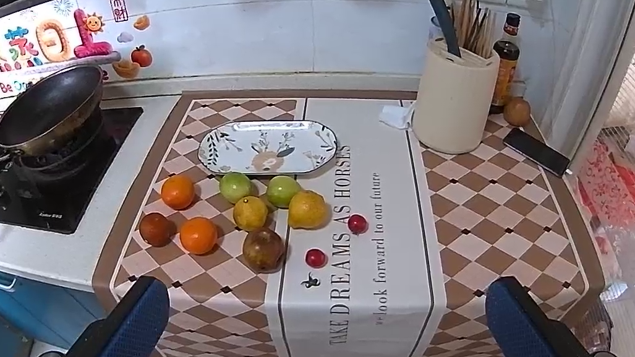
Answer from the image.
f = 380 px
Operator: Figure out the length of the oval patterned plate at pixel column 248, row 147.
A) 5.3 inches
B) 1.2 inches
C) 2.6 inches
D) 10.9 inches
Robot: D
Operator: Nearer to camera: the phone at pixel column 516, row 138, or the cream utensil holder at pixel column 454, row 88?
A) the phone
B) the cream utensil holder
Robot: B
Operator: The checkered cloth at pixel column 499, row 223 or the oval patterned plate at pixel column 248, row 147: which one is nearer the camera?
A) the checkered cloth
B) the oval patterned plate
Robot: A
